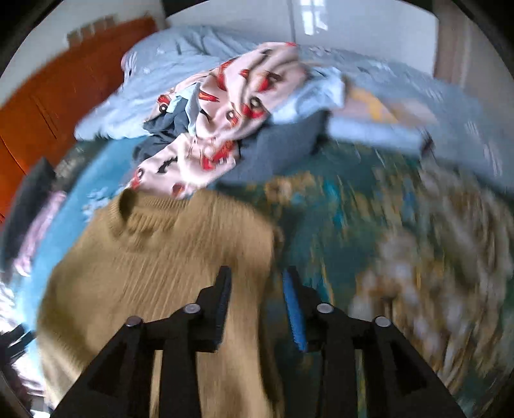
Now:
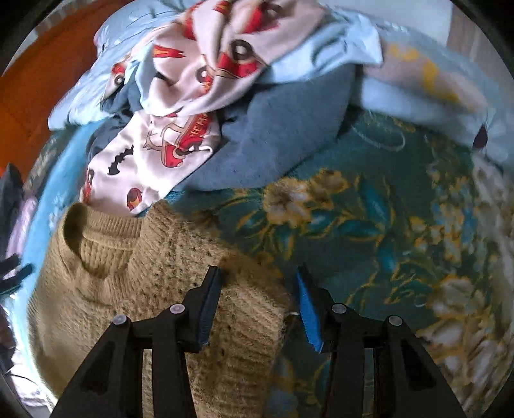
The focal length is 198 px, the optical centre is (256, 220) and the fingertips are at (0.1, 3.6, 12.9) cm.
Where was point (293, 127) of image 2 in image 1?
[283, 152]
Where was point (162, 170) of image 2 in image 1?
[201, 172]
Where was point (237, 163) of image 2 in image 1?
[250, 172]
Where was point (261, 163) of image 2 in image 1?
[264, 172]
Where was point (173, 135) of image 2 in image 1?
[210, 151]
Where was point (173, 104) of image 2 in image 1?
[212, 132]
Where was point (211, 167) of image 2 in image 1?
[234, 173]
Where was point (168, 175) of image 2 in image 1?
[205, 175]
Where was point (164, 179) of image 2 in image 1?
[202, 178]
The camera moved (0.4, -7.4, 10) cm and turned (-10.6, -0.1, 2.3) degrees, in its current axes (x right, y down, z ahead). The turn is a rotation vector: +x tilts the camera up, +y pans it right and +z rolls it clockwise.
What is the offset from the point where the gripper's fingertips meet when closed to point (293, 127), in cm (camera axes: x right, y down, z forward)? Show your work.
Same point in image 1: (283, 152)
Lens distortion: too large to triangulate
Estimated depth ≈ 14.9 cm
Right of the camera ≈ 3.1 cm
Down from the camera ≈ -7.7 cm
Offset = (right, down, depth) - fingertips = (3.1, -7.7, 14.9) - (0.1, 3.6, 12.9) = (3.0, -11.3, 2.0) cm
Between the fingers? no
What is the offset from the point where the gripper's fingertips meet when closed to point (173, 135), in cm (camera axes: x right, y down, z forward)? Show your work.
Same point in image 1: (210, 151)
Lens distortion: too large to triangulate
Estimated depth ≈ 17.1 cm
Right of the camera ≈ -8.2 cm
Down from the camera ≈ -8.4 cm
Offset = (right, down, depth) - fingertips = (-8.2, -8.4, 17.1) - (0.1, 3.6, 12.9) = (-8.3, -12.0, 4.2) cm
Between the fingers? no
